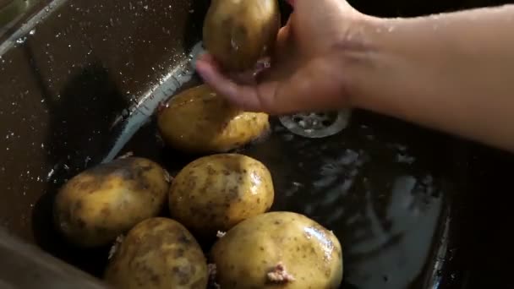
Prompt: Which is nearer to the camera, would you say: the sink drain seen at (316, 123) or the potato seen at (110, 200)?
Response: potato

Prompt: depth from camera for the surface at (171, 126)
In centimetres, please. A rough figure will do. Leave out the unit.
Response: 94

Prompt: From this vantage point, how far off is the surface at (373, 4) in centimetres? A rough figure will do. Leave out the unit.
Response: 105

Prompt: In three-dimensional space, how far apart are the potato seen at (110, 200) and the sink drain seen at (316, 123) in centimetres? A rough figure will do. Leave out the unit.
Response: 25

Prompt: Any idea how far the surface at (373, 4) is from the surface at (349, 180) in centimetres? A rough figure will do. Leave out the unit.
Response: 19

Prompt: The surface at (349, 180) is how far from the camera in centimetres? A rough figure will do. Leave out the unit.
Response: 97

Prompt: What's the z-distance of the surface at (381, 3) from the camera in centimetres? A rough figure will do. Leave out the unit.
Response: 105

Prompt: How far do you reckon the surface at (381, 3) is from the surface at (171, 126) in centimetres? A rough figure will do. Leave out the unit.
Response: 26

